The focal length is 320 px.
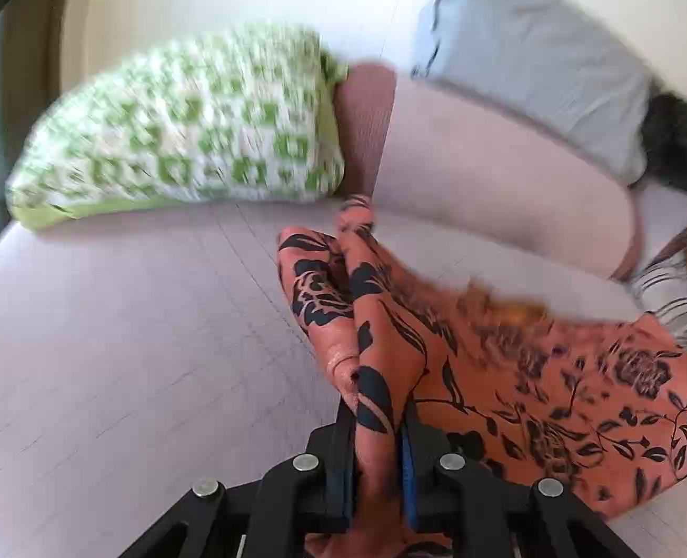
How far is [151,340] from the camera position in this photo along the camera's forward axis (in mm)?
259

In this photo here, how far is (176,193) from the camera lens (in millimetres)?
360

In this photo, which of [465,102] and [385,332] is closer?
[385,332]

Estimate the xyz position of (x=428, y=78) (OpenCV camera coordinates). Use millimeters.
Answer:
(133, -346, 462)

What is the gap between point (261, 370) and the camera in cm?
26.3

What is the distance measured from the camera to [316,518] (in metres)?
0.06

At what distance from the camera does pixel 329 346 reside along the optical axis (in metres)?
0.12

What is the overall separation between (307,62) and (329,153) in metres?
0.15

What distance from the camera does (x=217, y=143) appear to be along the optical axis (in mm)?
335

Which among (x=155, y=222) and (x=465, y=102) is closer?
(x=155, y=222)

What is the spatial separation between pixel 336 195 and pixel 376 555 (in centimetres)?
46.5

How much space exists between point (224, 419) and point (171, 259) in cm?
20.1

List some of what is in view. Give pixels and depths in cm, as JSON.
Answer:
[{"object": "grey pillow", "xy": [531, 60], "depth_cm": 41.0}, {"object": "pale pink mattress", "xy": [110, 351], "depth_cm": 23.9}, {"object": "pink bolster", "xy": [506, 182], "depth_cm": 43.7}, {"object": "green-and-white checked pillow", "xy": [180, 129], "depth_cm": 30.3}]

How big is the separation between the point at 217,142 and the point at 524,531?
0.41m

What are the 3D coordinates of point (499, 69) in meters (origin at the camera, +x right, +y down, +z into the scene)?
(0.256, -0.377, 0.430)

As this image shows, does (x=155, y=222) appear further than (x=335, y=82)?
No

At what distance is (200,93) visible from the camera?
29.6 centimetres

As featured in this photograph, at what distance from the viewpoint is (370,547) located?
0.247ft
